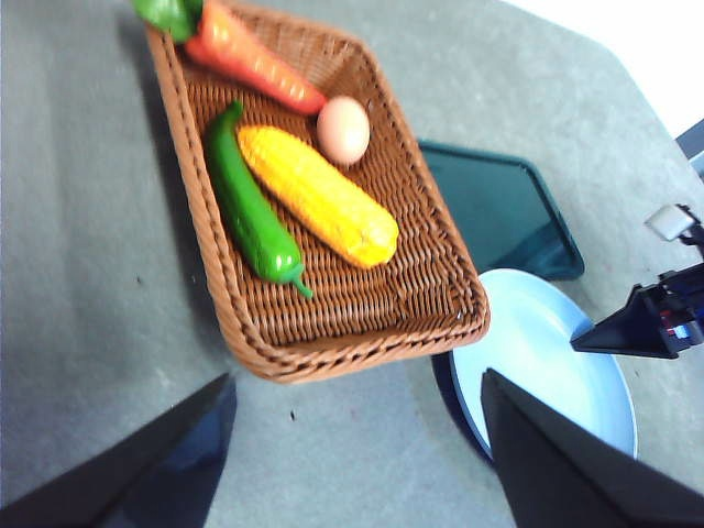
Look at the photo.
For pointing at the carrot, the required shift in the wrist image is up.
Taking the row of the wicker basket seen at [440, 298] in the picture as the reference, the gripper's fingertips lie below it.
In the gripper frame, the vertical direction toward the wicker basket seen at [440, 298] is down.
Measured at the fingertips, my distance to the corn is 23.9 centimeters.
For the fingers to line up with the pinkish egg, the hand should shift 1.4 centimeters left.
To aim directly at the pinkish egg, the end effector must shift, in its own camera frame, up.
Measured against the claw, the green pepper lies left.
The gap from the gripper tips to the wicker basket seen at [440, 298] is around 25.7 centimeters.
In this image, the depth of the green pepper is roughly 32.0 centimeters.
